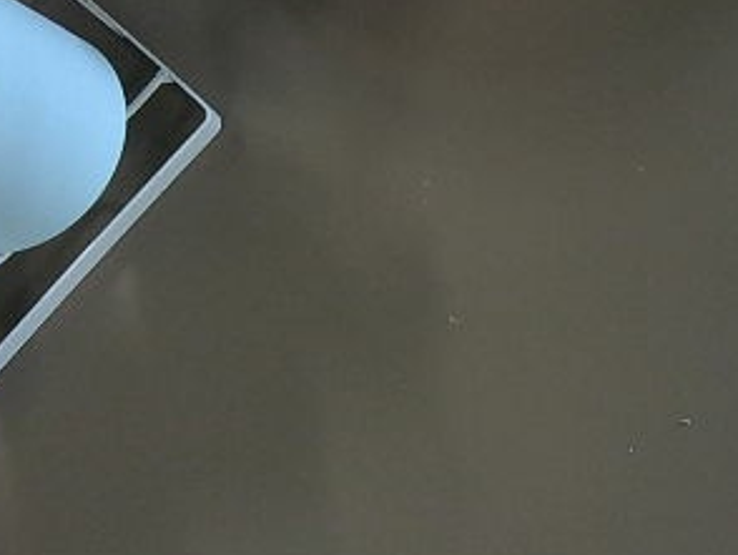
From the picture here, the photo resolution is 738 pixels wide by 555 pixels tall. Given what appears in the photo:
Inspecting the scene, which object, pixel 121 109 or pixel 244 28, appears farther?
pixel 244 28

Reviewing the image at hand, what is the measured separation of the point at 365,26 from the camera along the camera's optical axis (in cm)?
44.5

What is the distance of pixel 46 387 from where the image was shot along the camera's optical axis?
0.45 metres

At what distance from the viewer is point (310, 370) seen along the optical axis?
435mm

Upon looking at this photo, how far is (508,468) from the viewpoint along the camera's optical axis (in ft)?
1.37

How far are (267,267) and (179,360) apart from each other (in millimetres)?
47

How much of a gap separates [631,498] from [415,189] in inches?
5.35

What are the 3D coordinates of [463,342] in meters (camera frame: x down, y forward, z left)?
(0.024, 0.426, -0.034)

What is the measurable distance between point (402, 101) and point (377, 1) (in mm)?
41

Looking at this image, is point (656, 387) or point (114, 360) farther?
point (114, 360)

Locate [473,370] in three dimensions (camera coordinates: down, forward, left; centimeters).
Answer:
(3.4, 42.5, -3.8)

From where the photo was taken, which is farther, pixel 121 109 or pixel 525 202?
pixel 525 202

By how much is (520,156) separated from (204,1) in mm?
139

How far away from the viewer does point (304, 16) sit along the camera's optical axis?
0.45 metres

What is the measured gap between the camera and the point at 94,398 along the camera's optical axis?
1.467 feet

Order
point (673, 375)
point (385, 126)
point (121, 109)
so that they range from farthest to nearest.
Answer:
point (385, 126), point (673, 375), point (121, 109)

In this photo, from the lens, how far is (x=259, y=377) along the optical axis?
437 mm

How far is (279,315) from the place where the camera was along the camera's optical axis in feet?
1.44

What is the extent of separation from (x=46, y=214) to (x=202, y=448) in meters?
0.12

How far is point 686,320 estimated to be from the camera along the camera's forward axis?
414 millimetres

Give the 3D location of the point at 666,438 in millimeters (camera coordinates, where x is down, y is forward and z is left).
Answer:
(57, 411, -105)

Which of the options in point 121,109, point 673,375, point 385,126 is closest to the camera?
point 121,109

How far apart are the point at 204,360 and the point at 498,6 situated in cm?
17.3
